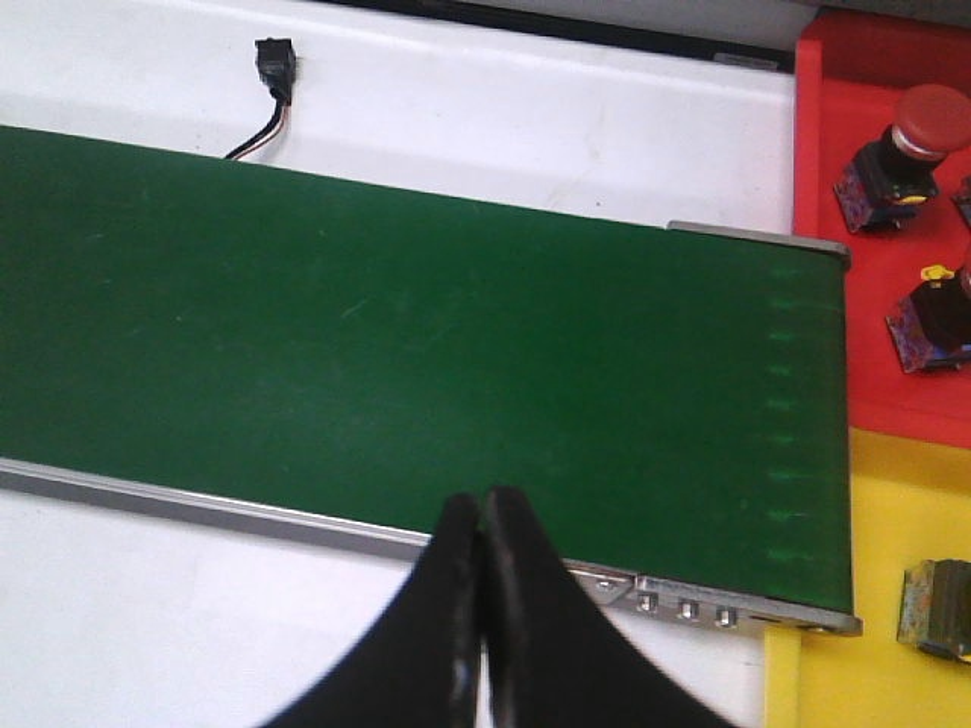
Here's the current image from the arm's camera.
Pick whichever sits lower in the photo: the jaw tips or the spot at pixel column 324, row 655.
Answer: The spot at pixel column 324, row 655.
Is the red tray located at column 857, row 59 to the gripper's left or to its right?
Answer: Right.
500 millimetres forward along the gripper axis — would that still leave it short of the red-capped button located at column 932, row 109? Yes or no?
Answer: No.
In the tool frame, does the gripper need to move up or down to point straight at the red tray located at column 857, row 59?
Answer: Up.
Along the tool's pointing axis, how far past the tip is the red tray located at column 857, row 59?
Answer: 36.9 centimetres.
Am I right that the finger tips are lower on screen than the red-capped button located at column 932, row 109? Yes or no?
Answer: Yes.
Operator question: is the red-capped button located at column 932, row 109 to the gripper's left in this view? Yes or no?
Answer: No.
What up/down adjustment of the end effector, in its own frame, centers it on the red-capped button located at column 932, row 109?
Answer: Up 5.2 centimetres.
